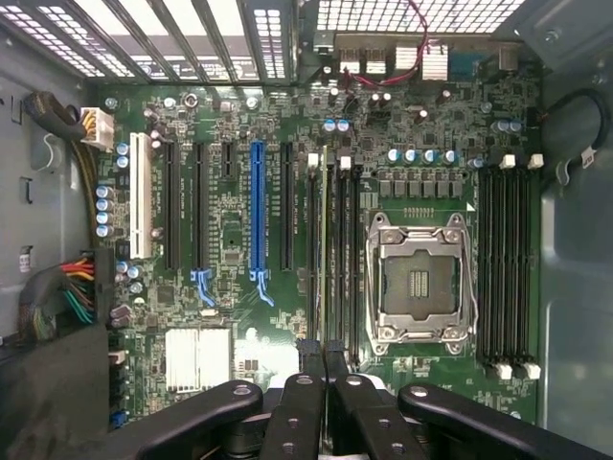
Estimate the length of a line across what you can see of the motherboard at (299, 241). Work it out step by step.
Actual span ≈ 31.9 cm
Edge pixels: (102, 240), (539, 243)
Span in pixels = √((539 - 102)² + (243 - 240)²) = 437 px
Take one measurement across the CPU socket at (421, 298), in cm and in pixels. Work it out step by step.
Actual span ≈ 8.3 cm
Edge pixels: (420, 228), (422, 343)
Span in pixels = √((422 - 420)² + (343 - 228)²) = 115 px
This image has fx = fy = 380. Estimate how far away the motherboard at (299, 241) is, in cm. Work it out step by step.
Distance from the camera = focal length × actual span / span in pixels = 380 × 31.9 / 437 = 27.7 cm
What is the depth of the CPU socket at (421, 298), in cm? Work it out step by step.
Distance from the camera = focal length × actual span / span in pixels = 380 × 8.3 / 115 = 27.4 cm
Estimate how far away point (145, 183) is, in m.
0.259
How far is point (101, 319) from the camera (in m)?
0.251
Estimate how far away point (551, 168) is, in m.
0.267
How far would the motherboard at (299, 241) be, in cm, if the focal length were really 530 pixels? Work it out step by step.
Distance from the camera = focal length × actual span / span in pixels = 530 × 31.9 / 437 = 38.7 cm
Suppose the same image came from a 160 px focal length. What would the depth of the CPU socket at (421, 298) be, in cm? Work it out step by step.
Distance from the camera = focal length × actual span / span in pixels = 160 × 8.3 / 115 = 11.5 cm
